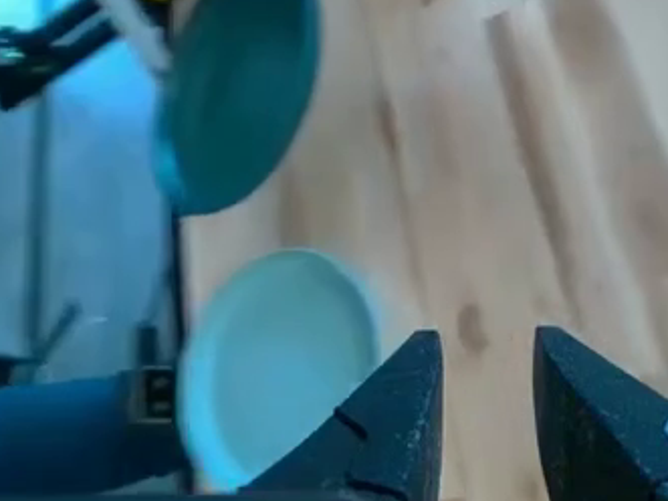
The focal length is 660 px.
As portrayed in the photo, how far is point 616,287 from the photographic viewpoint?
376 millimetres

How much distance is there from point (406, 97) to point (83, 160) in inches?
81.96

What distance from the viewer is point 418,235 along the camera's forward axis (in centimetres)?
46.9

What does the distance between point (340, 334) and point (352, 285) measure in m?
0.038

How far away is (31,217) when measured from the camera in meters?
2.468

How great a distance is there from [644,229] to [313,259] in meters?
0.239

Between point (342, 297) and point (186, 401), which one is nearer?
point (342, 297)

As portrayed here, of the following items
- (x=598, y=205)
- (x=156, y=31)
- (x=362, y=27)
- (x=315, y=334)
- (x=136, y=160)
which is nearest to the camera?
(x=598, y=205)

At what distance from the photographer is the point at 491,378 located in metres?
0.409

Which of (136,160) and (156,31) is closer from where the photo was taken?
(156,31)

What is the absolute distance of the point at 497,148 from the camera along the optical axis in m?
0.448

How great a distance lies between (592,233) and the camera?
0.392m

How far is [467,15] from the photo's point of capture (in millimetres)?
492

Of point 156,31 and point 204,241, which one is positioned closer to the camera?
point 204,241

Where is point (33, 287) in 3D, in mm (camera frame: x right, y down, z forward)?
(-992, 125, 2343)

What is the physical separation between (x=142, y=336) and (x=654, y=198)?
412 millimetres

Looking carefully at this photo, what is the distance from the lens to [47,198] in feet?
8.006

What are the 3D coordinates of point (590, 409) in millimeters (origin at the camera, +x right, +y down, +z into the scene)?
(30, 18, 73)

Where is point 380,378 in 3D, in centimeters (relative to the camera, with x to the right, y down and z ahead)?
(0.6, 1.7, 8.4)

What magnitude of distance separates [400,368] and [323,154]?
0.466m

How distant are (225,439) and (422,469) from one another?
479 millimetres

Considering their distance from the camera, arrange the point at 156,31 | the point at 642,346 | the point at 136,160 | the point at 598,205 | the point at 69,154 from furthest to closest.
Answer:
the point at 69,154
the point at 136,160
the point at 156,31
the point at 598,205
the point at 642,346

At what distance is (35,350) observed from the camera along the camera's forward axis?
88.23 inches
